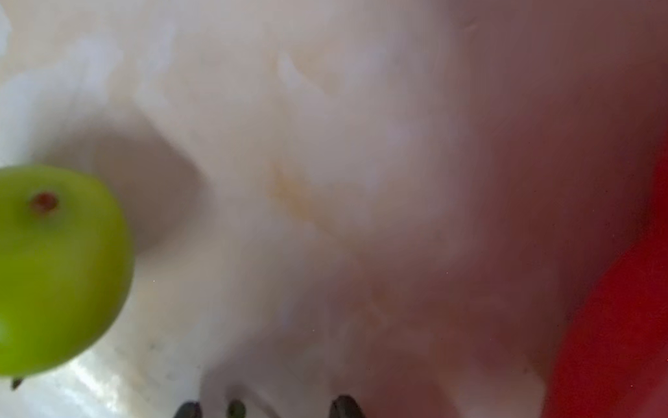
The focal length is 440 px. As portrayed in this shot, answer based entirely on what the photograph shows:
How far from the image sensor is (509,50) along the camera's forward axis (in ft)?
0.314

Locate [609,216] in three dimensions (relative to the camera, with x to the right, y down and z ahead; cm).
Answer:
(6.4, 0.1, 11.6)

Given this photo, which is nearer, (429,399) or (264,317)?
(264,317)

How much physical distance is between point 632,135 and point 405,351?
0.229 feet

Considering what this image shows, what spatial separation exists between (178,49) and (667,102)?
109mm

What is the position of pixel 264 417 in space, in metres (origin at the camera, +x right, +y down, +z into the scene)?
(-0.017, 0.045, 0.105)

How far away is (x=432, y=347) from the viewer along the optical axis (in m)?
0.113

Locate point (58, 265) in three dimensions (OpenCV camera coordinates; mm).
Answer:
(-39, 7, 57)

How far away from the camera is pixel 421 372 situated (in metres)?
0.115

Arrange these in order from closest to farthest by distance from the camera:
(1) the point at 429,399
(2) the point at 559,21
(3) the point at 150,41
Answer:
(3) the point at 150,41 → (2) the point at 559,21 → (1) the point at 429,399

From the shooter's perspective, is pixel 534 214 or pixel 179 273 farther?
pixel 534 214

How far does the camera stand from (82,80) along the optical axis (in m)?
0.072

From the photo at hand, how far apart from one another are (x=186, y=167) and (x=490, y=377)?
0.297 ft

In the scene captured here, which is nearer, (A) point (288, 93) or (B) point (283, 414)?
(A) point (288, 93)

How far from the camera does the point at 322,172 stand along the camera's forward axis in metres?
0.092

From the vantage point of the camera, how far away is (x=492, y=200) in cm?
10.5

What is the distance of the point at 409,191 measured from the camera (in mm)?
99

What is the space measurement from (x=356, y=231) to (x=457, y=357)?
0.140 ft

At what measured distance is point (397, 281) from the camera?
0.344 feet

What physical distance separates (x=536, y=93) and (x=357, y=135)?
4.1cm

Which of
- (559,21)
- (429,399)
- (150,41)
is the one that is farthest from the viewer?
(429,399)

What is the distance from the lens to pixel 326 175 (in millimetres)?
92
